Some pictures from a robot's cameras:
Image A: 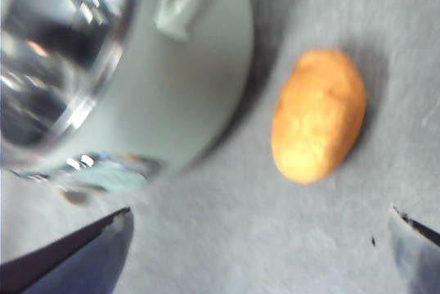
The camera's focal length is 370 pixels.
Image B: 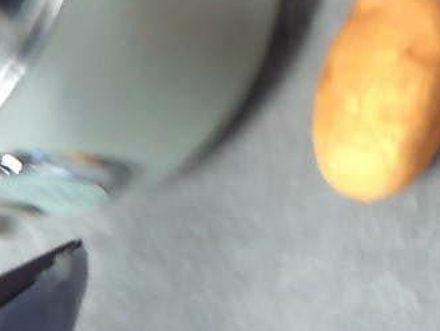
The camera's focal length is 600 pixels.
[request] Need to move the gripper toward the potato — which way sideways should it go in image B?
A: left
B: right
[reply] B: right
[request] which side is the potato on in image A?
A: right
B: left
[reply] A: right
